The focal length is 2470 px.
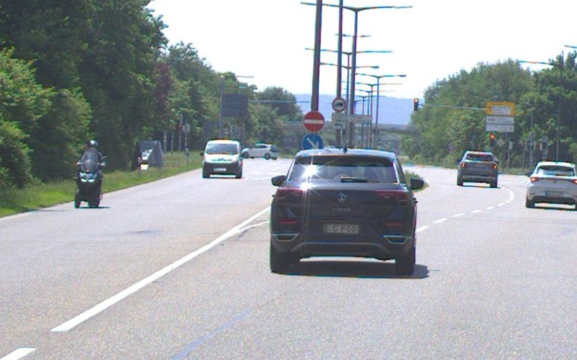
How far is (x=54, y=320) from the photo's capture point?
21.2 meters

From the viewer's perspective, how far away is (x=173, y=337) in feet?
64.1

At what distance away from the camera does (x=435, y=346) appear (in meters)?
19.1

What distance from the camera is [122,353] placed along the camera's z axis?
59.1ft
